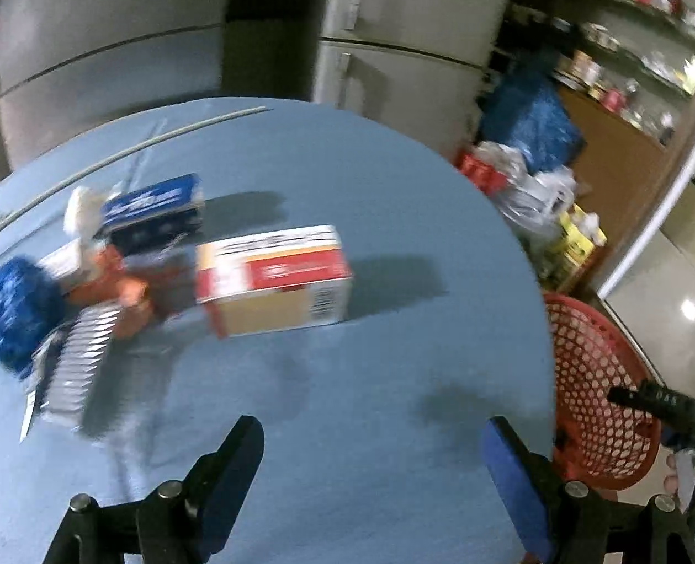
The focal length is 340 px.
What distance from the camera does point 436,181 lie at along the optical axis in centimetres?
39.7

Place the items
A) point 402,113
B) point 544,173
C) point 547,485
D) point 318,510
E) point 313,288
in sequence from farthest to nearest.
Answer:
1. point 544,173
2. point 402,113
3. point 313,288
4. point 318,510
5. point 547,485

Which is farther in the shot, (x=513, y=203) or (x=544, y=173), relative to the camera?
(x=544, y=173)

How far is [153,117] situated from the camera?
0.503m

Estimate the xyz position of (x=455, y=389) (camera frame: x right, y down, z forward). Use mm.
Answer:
(66, 65, 194)

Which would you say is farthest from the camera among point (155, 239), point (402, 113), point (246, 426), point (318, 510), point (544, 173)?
point (544, 173)

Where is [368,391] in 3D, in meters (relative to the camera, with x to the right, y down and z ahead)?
(0.012, 0.063, 0.188)

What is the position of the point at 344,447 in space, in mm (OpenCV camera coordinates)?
(-3, 86, 162)

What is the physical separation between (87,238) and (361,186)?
0.279m

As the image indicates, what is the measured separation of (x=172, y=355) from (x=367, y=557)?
15.8 cm

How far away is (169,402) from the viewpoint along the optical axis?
16.5 centimetres

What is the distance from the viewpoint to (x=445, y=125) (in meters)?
0.961

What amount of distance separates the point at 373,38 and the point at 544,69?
84.4cm

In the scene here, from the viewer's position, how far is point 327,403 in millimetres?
179

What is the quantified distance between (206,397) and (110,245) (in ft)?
0.487

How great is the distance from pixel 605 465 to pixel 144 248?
53.8 centimetres

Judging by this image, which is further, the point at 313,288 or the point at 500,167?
the point at 500,167

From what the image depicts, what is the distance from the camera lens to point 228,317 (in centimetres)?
17.9

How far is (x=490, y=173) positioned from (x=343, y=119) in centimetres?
73.1

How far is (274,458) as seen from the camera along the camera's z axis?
152 mm

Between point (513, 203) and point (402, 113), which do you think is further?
point (513, 203)

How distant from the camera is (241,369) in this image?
18.7 centimetres

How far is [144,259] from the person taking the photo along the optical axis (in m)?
0.241
